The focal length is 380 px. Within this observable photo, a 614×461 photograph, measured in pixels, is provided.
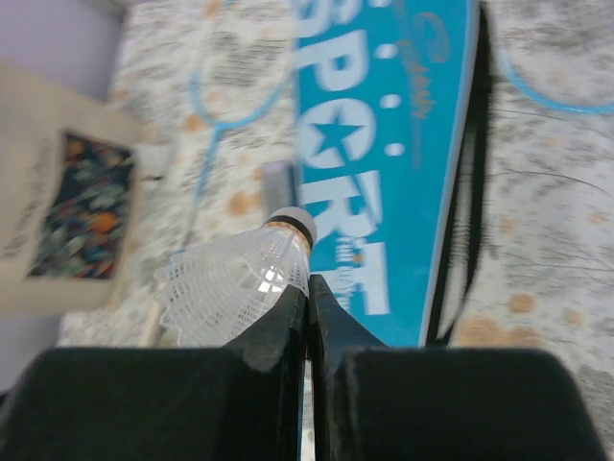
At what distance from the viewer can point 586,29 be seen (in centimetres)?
38.0

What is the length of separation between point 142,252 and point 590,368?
2.092ft

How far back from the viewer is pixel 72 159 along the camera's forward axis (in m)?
0.554

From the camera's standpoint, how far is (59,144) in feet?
1.749

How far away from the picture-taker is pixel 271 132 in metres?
0.550

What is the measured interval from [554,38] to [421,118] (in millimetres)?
154

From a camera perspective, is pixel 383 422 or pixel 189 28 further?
pixel 189 28

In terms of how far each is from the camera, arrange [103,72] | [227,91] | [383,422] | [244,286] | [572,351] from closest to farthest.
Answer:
[383,422]
[244,286]
[572,351]
[227,91]
[103,72]

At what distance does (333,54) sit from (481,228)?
0.968ft

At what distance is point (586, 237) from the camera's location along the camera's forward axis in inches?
14.18

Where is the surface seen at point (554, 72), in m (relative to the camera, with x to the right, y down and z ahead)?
(0.255, -0.169, 0.388)

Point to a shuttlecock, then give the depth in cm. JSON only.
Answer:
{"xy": [232, 280], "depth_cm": 15.9}

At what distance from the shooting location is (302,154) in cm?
50.3

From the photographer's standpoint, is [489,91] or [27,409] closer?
[27,409]

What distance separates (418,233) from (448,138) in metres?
0.111

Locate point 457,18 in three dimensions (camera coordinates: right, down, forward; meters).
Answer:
(0.167, -0.247, 0.425)

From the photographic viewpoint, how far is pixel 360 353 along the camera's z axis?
0.111 feet

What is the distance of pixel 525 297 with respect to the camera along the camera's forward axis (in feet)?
1.241
